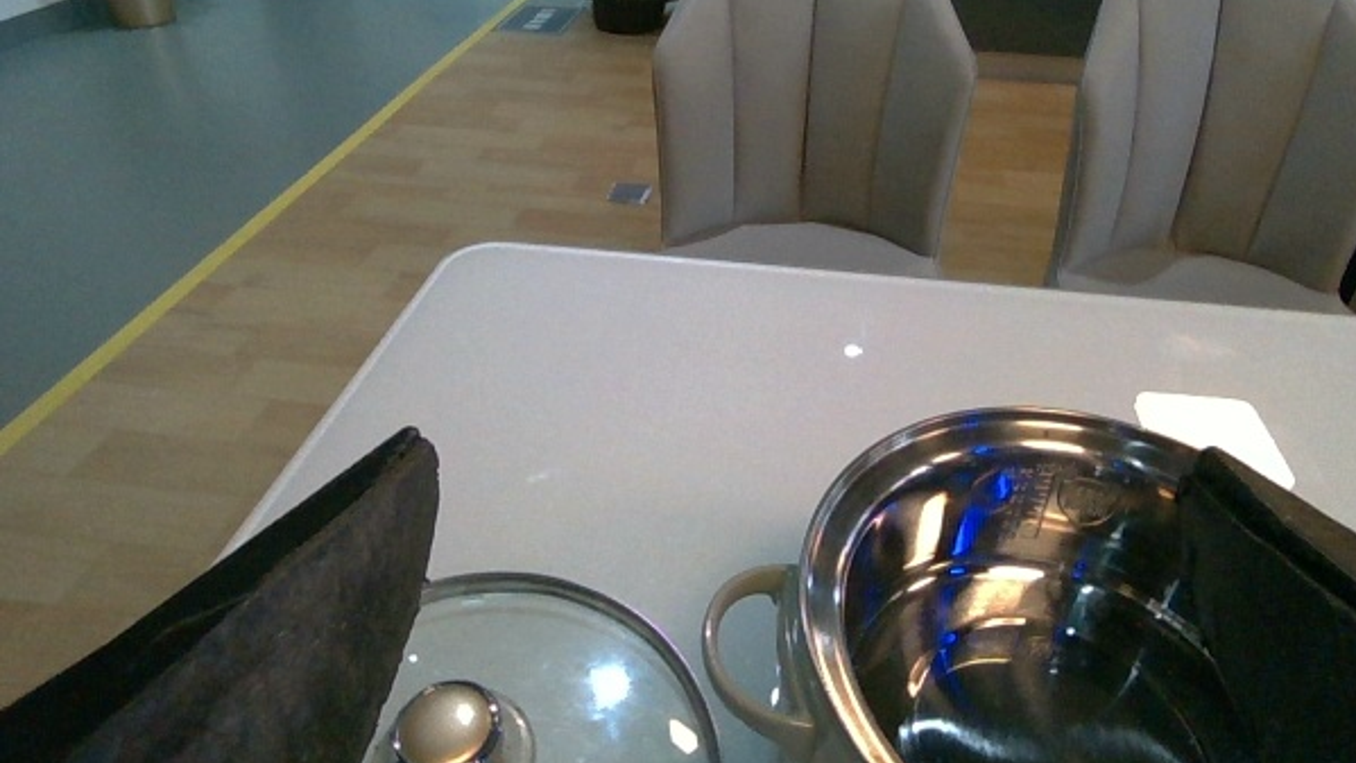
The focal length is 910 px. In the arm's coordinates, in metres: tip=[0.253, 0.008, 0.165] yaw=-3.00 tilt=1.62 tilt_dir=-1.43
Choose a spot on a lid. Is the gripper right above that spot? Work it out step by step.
Lid: at (601, 723)
Where the gripper would land: below the image
Offset right in the image ≈ -0.057 m
Offset up in the image ≈ 0.213 m
Image right, in the arm's axes = (cos(yaw), sin(yaw)) = (cos(-3.00), sin(-3.00)) = (-0.990, -0.141)
Image up, in the arm's axes = (-sin(yaw), cos(yaw)) = (0.141, -0.990)
Move = offset right * image right + offset up * image up = -0.057 * (-0.990, -0.141) + 0.213 * (0.141, -0.990) = (0.086, -0.203) m
New position = tip + move = (0.253, 0.008) + (0.086, -0.203) = (0.339, -0.195) m
Length of the move = sqrt(0.086^2 + (-0.203)^2) = 0.220 m
Lined up (within 0.02 m)? 0.220 >= 0.02, so no
